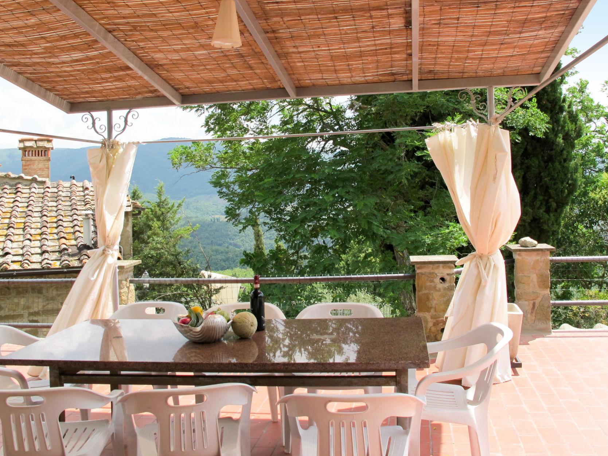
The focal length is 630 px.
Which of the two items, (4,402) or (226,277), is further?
(226,277)

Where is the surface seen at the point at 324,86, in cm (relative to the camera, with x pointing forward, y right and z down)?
(518, 17, -117)

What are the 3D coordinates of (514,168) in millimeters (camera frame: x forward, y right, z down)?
(11622, 3911, -1111)

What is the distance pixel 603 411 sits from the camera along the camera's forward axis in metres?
4.07

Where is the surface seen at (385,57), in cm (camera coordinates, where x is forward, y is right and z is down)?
(455, 60, -125)

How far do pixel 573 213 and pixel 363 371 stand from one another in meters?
13.1

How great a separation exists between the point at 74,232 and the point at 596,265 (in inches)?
413

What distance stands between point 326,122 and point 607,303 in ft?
23.1

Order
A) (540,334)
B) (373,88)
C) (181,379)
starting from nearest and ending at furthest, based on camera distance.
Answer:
1. (181,379)
2. (373,88)
3. (540,334)

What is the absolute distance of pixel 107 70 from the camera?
4.83 m

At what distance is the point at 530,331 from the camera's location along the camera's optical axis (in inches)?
238

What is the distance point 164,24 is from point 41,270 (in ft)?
21.4

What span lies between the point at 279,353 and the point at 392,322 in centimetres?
89

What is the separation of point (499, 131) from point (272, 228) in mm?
7217

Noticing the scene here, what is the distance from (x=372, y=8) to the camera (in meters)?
3.86

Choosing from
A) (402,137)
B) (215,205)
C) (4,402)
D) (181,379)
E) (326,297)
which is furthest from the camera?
(215,205)

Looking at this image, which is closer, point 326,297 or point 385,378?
point 385,378

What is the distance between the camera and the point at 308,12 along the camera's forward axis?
390cm

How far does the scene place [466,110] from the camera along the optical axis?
35.6ft

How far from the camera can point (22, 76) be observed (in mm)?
4929

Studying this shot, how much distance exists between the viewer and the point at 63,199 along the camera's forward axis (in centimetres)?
1180

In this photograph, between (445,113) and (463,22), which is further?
(445,113)

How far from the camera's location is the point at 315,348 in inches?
117
